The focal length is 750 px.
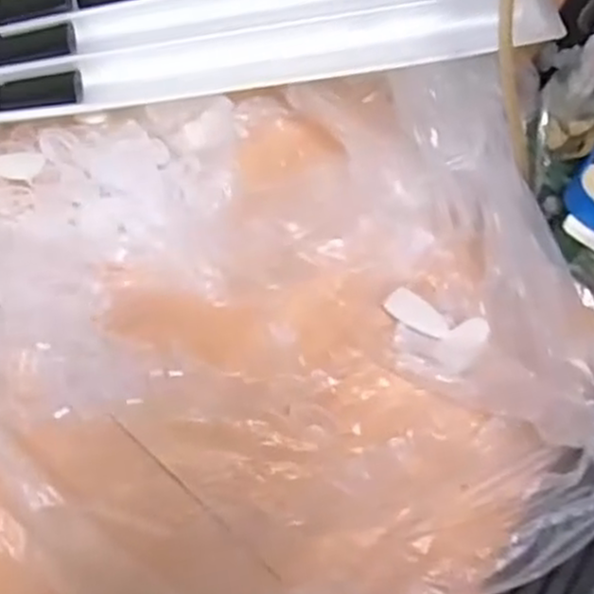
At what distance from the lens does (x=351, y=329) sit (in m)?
0.51

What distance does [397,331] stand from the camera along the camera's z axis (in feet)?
1.68

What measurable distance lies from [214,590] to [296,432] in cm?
9.9

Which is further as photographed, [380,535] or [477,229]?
[477,229]

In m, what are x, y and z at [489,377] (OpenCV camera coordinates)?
(0.118, 0.048, 0.489)

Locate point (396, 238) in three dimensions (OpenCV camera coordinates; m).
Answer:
(0.069, -0.042, 0.538)

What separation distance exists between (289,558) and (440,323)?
0.17m

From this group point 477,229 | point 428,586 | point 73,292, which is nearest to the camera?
point 428,586

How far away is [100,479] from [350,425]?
0.15m

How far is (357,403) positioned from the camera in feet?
1.62

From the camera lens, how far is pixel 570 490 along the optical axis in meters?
0.45

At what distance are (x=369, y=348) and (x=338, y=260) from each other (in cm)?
6.7

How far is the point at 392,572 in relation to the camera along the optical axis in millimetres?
438

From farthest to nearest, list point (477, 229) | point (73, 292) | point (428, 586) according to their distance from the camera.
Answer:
point (477, 229) → point (73, 292) → point (428, 586)

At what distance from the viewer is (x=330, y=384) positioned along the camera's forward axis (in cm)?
49.0

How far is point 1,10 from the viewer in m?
0.57

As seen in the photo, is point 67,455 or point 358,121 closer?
point 67,455

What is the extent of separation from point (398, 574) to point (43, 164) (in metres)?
0.35

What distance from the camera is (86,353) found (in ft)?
1.53

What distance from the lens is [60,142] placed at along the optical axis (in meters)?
0.54

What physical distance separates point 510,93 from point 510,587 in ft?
0.95

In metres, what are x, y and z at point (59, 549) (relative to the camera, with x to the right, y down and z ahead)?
(-0.128, 0.133, 0.415)

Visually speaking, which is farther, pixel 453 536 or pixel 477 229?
pixel 477 229
